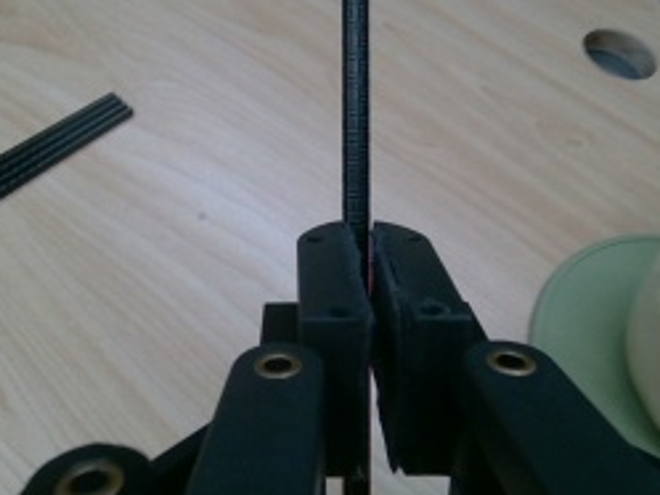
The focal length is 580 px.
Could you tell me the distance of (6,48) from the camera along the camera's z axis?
0.306 m

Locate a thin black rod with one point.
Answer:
[353, 70]

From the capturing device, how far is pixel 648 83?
0.368 meters

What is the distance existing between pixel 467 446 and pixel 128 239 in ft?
0.703

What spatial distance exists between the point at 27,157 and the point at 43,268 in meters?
0.062

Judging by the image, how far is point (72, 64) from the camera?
1.004 ft

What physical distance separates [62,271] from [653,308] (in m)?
0.235

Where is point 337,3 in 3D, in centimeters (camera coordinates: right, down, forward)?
(0.5, -15.7, 36.5)

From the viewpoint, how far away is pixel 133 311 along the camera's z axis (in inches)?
9.46

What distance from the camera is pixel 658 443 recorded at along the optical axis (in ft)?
0.779

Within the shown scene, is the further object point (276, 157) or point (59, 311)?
point (276, 157)

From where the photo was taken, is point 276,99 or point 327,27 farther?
point 327,27

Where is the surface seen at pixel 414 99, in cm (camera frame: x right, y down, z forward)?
(4.9, -8.5, 33.0)

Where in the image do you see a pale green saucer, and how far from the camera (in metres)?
[576,308], 0.269 metres

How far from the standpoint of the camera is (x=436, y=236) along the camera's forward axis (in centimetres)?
28.3

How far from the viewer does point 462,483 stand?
7.7 centimetres

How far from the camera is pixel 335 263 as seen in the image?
90 mm

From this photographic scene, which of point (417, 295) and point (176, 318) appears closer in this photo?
point (417, 295)

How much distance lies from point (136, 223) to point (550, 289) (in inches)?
7.68
